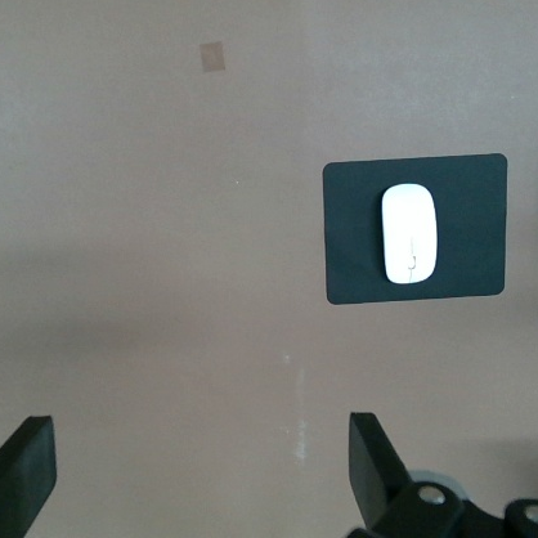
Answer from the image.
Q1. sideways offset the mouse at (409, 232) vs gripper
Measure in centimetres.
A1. right: 20.1

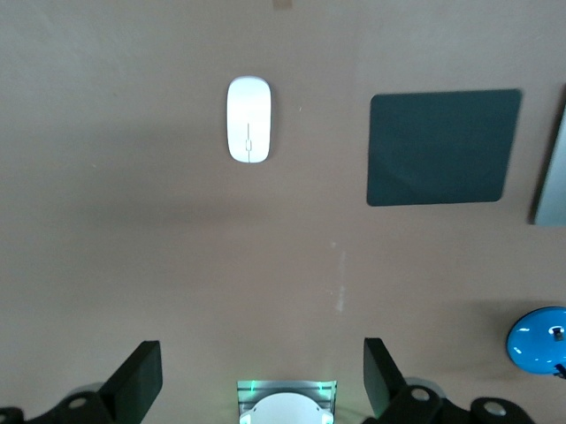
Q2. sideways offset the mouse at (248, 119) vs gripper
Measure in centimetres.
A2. left: 4.0

